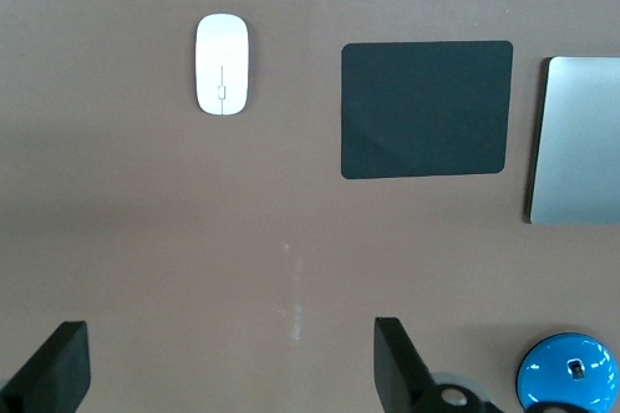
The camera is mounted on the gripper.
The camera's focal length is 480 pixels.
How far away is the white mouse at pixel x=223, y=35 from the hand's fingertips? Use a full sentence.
Right now, the white mouse at pixel x=223, y=35 is 0.424 metres from the gripper tips.
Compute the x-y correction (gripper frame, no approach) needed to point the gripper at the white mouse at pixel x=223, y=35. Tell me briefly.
It's 0.036 metres to the left and 0.153 metres up.
